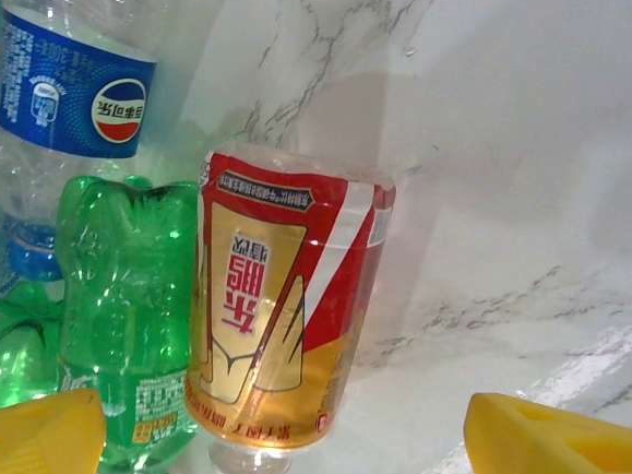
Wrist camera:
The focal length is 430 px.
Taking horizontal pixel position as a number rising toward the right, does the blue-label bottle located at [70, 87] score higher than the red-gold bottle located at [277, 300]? No
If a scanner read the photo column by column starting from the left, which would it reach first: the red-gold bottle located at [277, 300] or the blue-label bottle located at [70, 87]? The blue-label bottle
